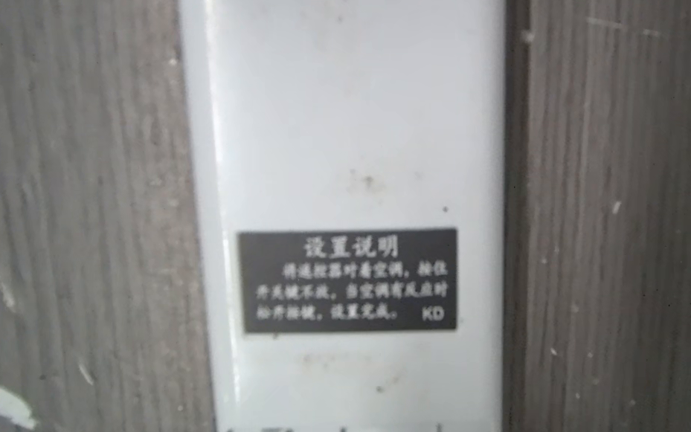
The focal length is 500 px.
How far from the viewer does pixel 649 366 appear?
100mm

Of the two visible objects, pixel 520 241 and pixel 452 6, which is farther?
pixel 520 241

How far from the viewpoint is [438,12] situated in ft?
0.250

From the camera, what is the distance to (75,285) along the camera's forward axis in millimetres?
114

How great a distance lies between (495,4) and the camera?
3.00 inches

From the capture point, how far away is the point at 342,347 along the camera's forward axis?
8.8 cm

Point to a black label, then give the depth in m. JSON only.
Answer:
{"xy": [348, 281], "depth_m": 0.086}

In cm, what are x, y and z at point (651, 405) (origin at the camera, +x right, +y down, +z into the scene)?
(6.7, 3.9, 10.1)

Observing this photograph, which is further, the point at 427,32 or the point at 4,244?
the point at 4,244

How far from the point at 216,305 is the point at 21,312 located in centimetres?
5.2

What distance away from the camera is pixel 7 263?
0.115 meters

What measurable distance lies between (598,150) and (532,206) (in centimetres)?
1.7

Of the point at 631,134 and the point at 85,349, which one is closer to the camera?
the point at 631,134

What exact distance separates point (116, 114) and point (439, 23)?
0.066 m

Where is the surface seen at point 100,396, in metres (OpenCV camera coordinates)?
(-0.051, 0.036, 0.119)

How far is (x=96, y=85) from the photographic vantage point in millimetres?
105

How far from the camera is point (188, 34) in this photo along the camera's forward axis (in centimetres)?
8.4
